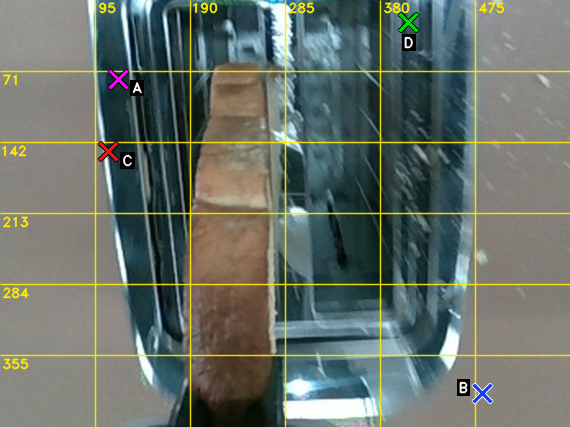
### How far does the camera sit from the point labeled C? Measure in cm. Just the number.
25.2

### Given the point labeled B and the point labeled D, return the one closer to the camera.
point labeled D

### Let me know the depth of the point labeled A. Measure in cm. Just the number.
24.1

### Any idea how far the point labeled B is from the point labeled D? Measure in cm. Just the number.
36.6

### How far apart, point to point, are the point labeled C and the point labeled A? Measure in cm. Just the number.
3.0

